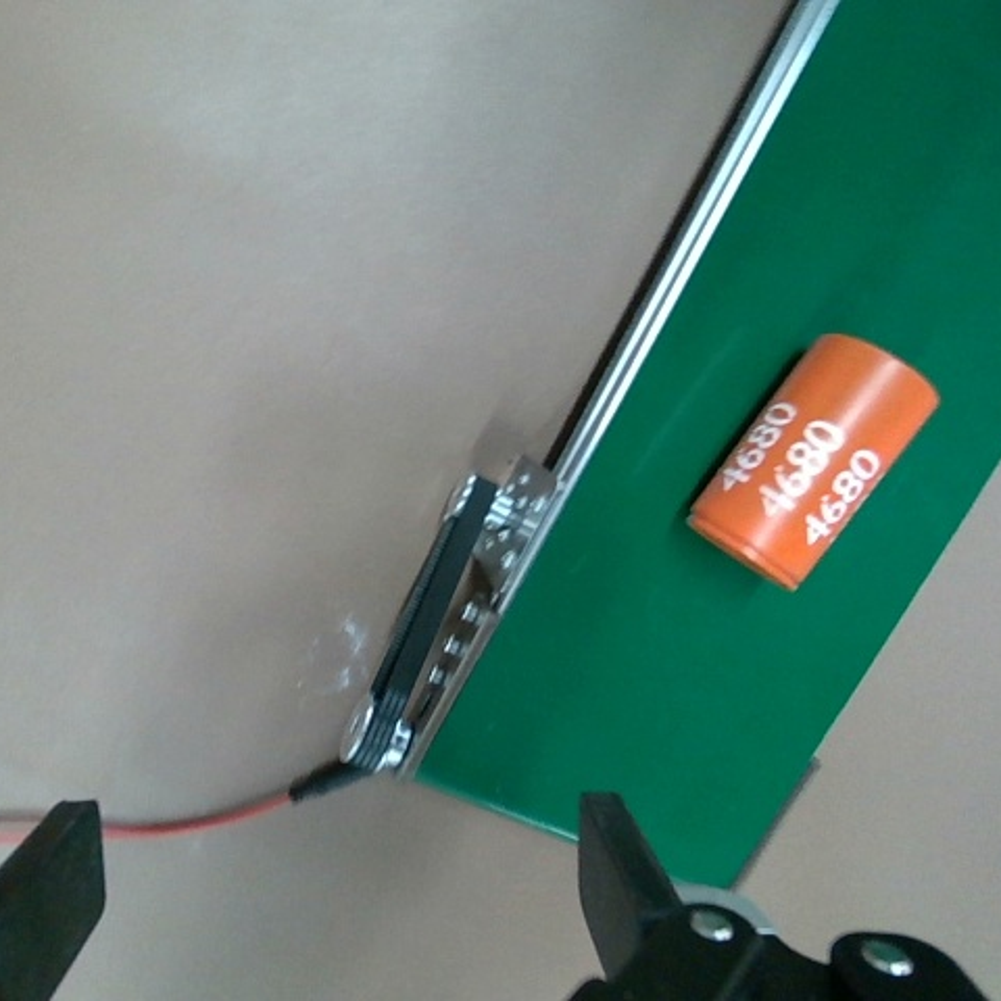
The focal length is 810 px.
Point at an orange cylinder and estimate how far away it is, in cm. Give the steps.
Position in the image: (851, 405)
Endpoints: (735, 558), (889, 355)
Size in the image = sqrt((889 - 735)**2 + (558 - 355)**2) = 255 px
Real size ~ 8.6 cm
Distance = focal length * real size / size in the image = 810 * 8.6 / 255 = 27.3 cm
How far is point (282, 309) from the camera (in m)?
0.341
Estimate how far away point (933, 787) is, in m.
0.419
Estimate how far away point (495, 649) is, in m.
0.309
